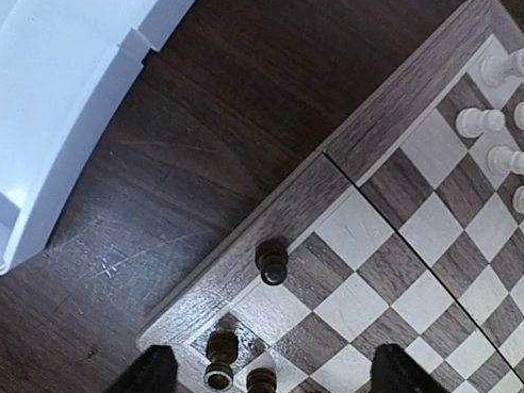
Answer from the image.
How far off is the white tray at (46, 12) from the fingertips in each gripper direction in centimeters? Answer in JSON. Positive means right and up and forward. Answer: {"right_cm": -13.4, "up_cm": 10.6, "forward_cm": 13.3}
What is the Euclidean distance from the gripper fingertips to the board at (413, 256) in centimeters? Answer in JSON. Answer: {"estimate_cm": 11.2}
